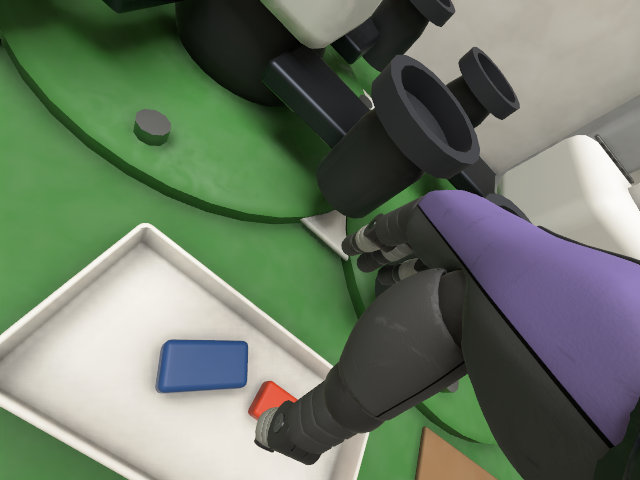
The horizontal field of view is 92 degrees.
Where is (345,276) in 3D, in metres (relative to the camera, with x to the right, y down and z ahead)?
(0.043, 0.062, 0.525)

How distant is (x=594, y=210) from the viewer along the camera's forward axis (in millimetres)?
389

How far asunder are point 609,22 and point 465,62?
2.881 metres

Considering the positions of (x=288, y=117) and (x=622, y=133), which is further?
(x=622, y=133)

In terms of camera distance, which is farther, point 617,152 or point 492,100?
point 617,152

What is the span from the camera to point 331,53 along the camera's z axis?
2.461 ft

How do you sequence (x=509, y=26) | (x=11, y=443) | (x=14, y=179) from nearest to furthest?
(x=11, y=443) < (x=14, y=179) < (x=509, y=26)

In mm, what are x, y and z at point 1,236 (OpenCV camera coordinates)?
(-306, -3, 297)

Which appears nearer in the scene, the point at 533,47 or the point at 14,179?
the point at 14,179

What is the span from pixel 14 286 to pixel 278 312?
274 mm

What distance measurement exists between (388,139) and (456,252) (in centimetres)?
29.2

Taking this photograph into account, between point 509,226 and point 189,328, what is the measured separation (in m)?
0.351

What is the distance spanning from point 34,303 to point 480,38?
3415mm

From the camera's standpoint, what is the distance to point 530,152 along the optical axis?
309.6 cm

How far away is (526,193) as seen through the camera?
1.623 feet

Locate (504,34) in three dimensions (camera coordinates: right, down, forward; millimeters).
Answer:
(1550, -1726, 2590)

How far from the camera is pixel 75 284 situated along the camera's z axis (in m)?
0.276

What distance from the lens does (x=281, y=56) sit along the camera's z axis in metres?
0.415

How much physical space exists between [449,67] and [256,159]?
10.288 feet

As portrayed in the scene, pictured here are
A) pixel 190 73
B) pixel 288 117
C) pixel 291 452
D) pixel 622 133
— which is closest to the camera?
pixel 291 452

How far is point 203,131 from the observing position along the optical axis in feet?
1.439

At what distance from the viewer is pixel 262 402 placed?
0.343 meters

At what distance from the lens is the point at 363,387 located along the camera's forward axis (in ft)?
0.287
